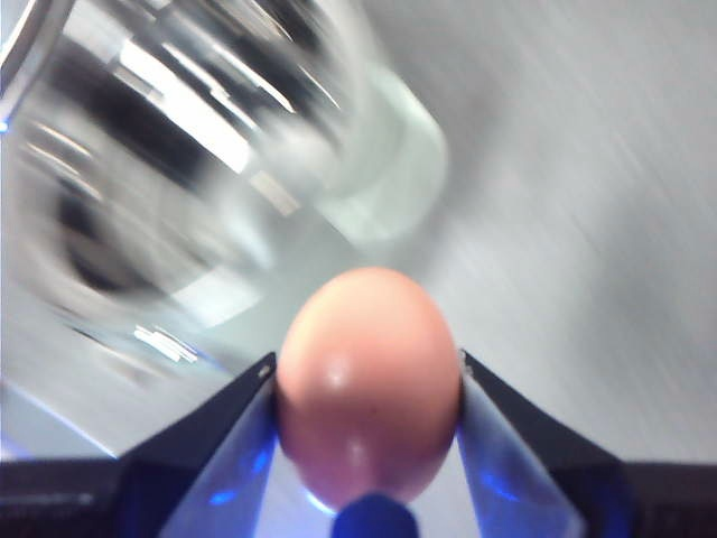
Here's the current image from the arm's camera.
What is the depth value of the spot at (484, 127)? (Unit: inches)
14.2 in
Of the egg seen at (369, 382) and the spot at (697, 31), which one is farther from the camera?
The spot at (697, 31)
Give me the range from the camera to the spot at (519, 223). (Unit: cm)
33.1 cm
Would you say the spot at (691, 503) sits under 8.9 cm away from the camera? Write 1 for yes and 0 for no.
1
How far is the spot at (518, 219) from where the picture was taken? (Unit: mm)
332 mm
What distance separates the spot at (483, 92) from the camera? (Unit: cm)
36.7 cm
